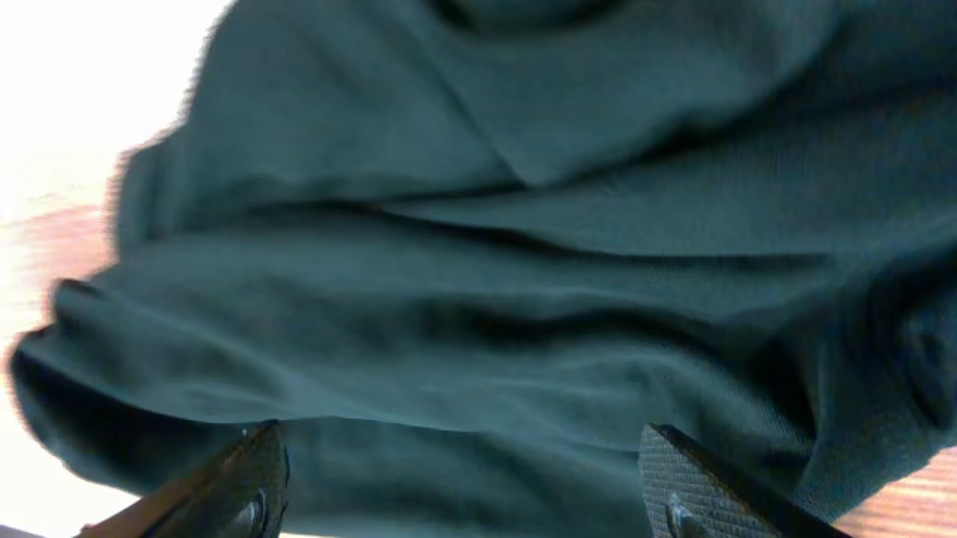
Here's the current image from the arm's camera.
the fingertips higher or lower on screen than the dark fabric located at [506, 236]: Lower
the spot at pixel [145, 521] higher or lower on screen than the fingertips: Lower
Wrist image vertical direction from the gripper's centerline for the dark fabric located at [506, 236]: Up
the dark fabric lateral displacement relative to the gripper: 0.9cm to the right
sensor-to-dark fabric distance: 13.5cm
